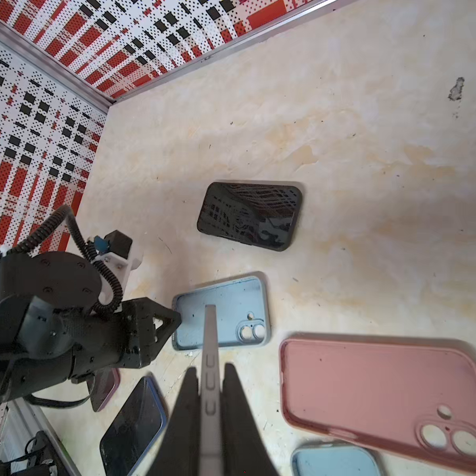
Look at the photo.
1. How wide do my fingers need to spread to hold the black phone at pixel (250, 214), in centimeters?
7.3 cm
2. If I drew a straight line from the pink case at pixel (363, 394) to the light blue case at pixel (239, 298), how long would it be, in centimeters?
14.9 cm
3. When you look at this picture and think about how far things are from the camera, which would you say is nearer, the pink case at pixel (363, 394) or the light blue case at pixel (239, 298)?
The pink case
4. Please report the distance between the lens and the black phone at pixel (250, 214). I need it in centimeters.
34.2 cm
